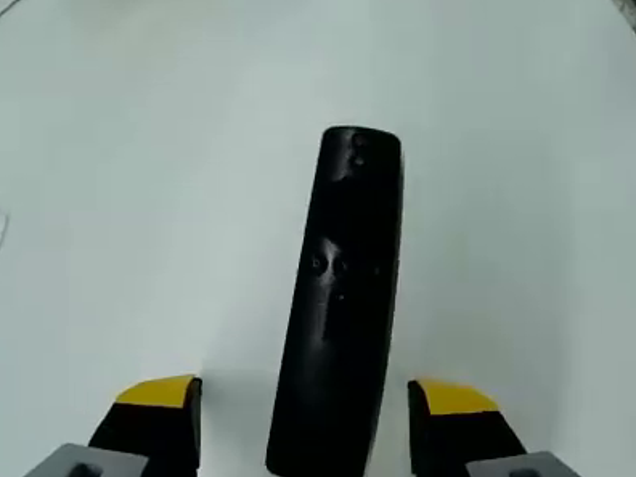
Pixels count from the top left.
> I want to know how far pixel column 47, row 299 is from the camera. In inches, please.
About 6 inches.
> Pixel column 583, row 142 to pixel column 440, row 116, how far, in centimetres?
About 11 centimetres.
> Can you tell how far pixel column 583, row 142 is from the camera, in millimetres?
About 171 millimetres.
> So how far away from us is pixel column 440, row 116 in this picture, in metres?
About 0.18 metres.
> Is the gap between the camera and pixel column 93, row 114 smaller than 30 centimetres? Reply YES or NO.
YES.
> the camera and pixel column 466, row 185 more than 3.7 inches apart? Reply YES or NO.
YES.
